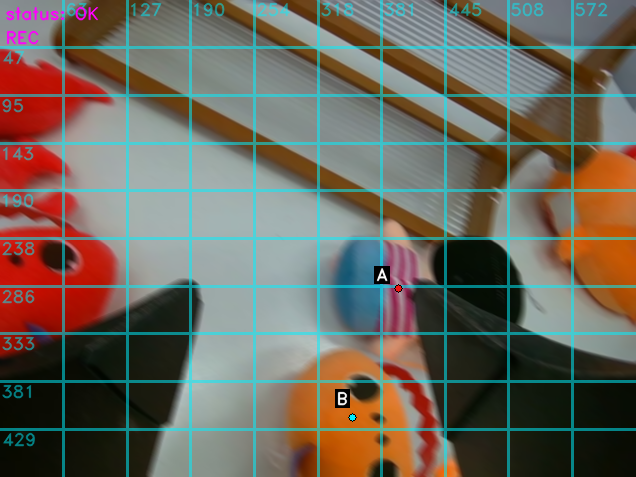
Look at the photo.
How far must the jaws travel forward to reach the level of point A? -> about 9.4 centimetres
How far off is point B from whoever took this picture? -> about 24.2 centimetres
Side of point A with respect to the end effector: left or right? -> right
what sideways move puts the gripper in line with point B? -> right 2.6 centimetres
